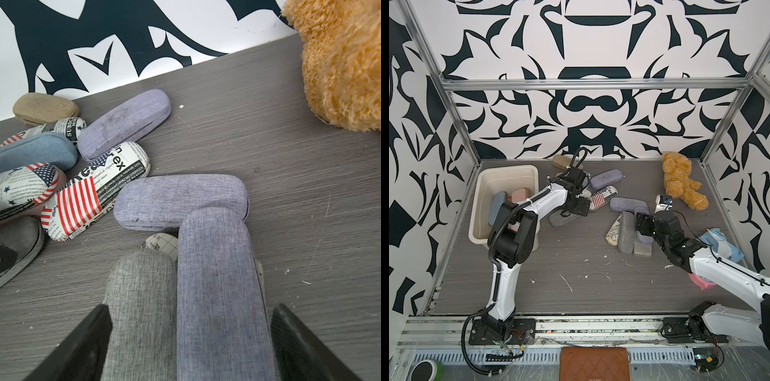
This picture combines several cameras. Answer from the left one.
the lilac case at [217, 280] from gripper fingertips - 0.062 metres.
the light grey case at [141, 313] distance from lens - 0.154 metres.
the light grey case at [141, 313] side-to-side offset - 0.038 metres to the left.
